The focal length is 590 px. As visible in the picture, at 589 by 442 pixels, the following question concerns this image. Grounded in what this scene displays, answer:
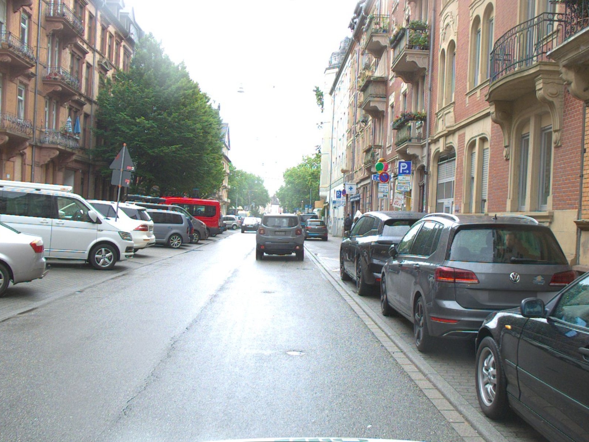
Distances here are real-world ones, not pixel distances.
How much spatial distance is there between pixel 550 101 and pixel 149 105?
109 feet

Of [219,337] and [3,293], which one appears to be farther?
[3,293]

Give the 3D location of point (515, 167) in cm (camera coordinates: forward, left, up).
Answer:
(1442, -535, 124)

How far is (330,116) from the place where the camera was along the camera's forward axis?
232 ft

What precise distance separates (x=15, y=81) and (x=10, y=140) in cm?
311

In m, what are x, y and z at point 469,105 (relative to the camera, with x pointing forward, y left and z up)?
(18.46, -5.41, 3.41)

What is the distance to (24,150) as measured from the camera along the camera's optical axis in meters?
31.0

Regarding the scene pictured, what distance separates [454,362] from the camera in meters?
6.39

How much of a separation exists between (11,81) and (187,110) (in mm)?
12845

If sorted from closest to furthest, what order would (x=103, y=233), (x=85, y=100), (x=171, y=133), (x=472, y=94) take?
(x=103, y=233) < (x=472, y=94) < (x=171, y=133) < (x=85, y=100)

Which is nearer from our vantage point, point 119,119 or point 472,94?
point 472,94

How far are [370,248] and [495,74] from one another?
553 cm

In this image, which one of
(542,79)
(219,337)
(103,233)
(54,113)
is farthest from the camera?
(54,113)

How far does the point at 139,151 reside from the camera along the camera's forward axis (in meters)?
41.4

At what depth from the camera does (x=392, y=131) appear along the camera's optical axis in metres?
30.6

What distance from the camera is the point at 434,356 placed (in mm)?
6525

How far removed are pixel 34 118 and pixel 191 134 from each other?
10318mm

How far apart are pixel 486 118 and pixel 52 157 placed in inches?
1056

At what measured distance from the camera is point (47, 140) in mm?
34918

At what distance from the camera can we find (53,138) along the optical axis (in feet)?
114

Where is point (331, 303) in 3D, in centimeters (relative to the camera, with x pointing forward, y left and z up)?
(1088, -68, -144)

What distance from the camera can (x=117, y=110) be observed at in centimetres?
4134

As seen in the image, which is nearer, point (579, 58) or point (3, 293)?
point (579, 58)
